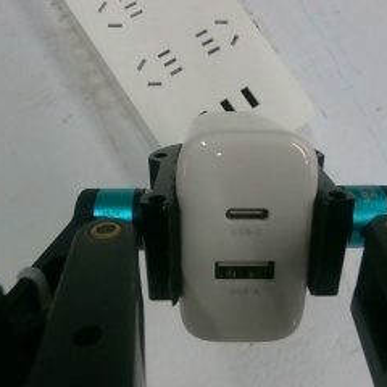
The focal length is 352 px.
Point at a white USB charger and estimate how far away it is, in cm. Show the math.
Pixel: (246, 234)
Endpoints: (180, 226), (309, 228)
Apparent size = sqrt((309 - 180)^2 + (228 - 226)^2) = 129 px
Actual size ≈ 3.3 cm
Depth = focal length * actual size / apparent size = 352 * 3.3 / 129 = 9.0 cm
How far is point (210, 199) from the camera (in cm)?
8.8
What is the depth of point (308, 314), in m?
0.20
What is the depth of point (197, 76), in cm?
19.3
